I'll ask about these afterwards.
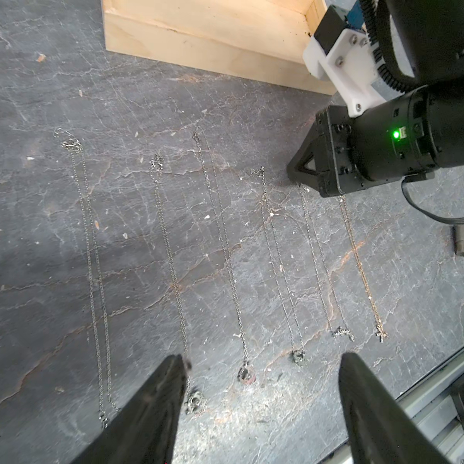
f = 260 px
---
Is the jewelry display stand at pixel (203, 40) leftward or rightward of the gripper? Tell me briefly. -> Hmm, left.
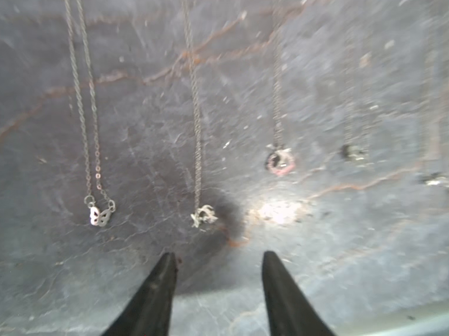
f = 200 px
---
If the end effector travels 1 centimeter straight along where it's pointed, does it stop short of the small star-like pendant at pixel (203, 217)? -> yes
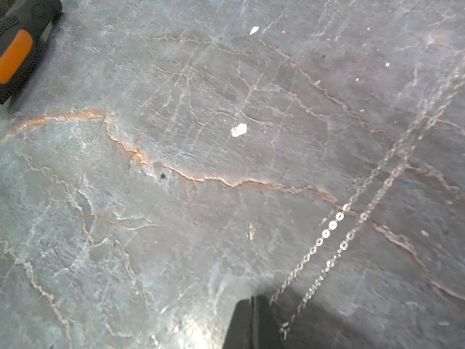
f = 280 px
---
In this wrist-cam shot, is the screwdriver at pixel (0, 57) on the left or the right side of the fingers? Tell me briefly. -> Left, no doubt.
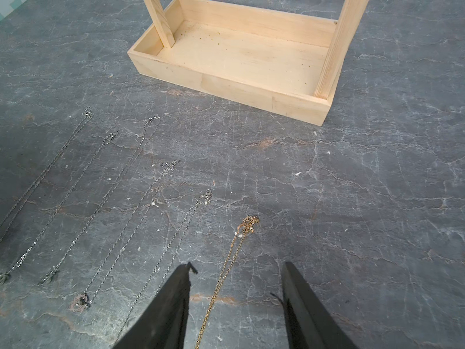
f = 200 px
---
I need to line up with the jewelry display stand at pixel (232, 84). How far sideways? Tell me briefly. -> Estimate: 0.6 centimeters to the left.
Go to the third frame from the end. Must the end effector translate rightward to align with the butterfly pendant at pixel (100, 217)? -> no
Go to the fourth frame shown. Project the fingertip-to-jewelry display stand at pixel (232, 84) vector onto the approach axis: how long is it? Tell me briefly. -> About 22.2 centimeters.
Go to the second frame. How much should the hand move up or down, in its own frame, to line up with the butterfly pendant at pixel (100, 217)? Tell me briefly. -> The butterfly pendant at pixel (100, 217) is 1.2 centimeters up.
